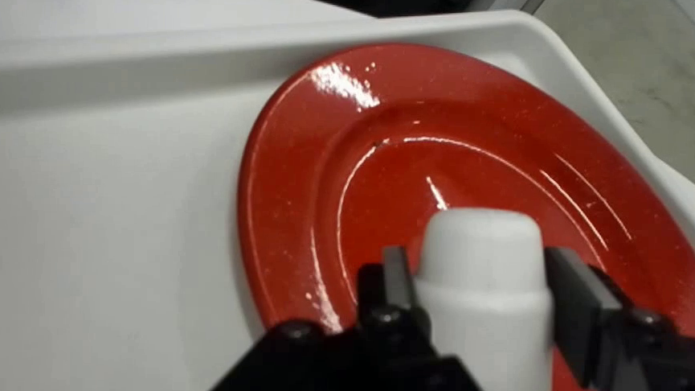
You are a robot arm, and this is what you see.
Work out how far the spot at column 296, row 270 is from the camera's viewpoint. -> Around 22.1 cm.
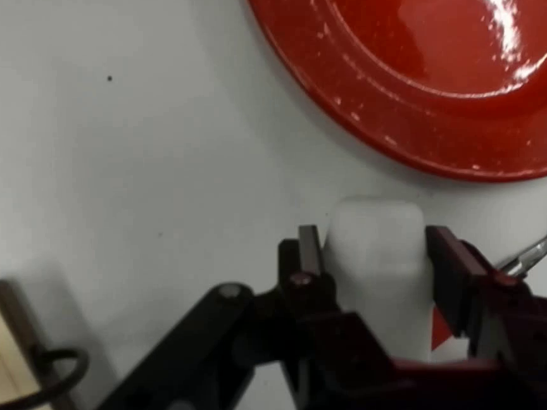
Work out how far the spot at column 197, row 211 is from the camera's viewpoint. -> Around 21.8 cm.
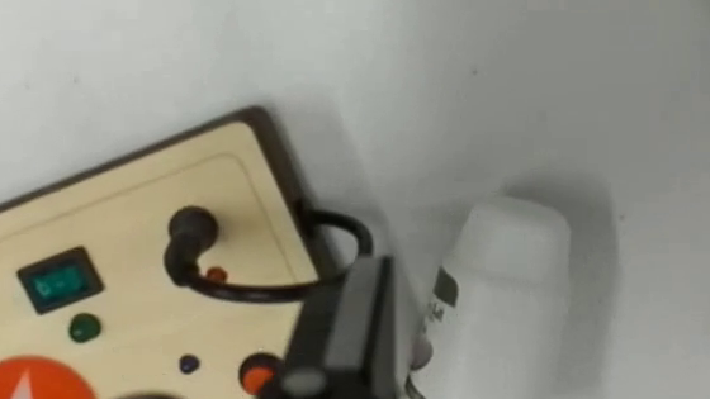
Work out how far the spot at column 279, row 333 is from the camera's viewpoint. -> Around 28.1 cm.
